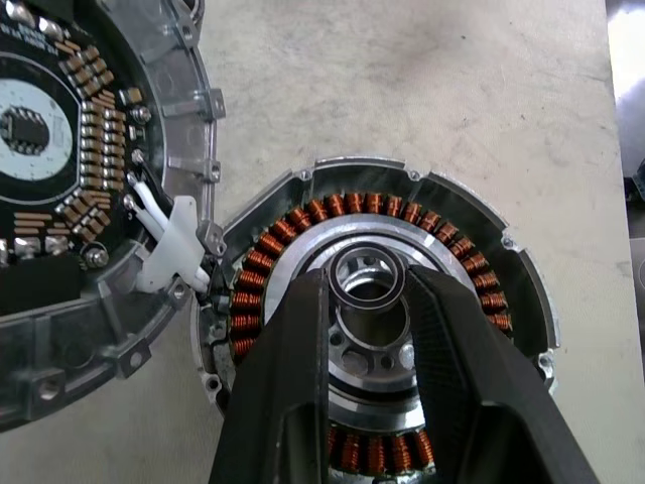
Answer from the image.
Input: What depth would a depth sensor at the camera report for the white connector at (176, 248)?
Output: 9.1 cm
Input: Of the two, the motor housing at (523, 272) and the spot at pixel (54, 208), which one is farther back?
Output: the motor housing at (523, 272)
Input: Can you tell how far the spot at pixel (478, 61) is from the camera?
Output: 18.8 cm
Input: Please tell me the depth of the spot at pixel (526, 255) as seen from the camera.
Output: 11.2 cm
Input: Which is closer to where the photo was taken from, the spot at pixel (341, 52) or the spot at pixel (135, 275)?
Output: the spot at pixel (135, 275)
